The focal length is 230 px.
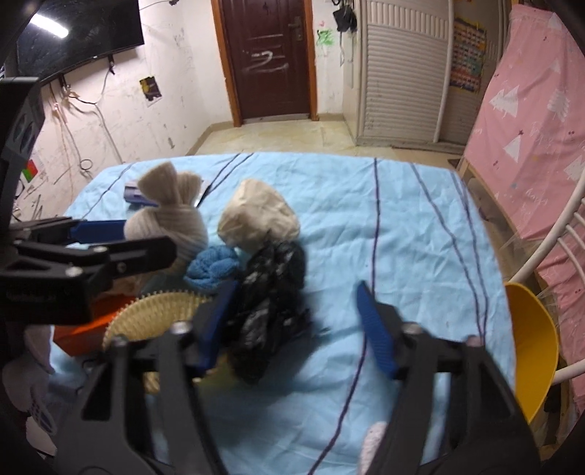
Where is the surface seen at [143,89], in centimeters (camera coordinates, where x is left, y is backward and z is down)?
(104.8, -105.0, -96.7)

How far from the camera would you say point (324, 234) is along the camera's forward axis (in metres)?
0.169

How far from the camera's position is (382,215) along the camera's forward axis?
17.4 centimetres

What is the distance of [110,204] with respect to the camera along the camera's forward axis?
227 millimetres

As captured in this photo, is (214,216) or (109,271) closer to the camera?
(109,271)

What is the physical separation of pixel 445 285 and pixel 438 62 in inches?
74.85

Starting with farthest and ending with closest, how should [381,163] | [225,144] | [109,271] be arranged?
[225,144], [381,163], [109,271]

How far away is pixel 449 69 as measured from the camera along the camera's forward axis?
110.0 cm

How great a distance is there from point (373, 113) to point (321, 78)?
735mm

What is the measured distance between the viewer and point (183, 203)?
137 mm

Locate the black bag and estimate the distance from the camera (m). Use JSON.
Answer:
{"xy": [270, 288], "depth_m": 0.105}

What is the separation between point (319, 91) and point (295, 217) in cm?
227.4

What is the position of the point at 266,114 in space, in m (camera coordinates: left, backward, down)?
(0.315, -2.182, -1.239)

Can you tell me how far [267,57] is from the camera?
66.83 inches

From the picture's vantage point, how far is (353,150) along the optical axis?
1699 millimetres

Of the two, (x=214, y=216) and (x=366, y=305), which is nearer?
(x=366, y=305)

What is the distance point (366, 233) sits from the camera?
0.164 metres

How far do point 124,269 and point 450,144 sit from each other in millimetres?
2308
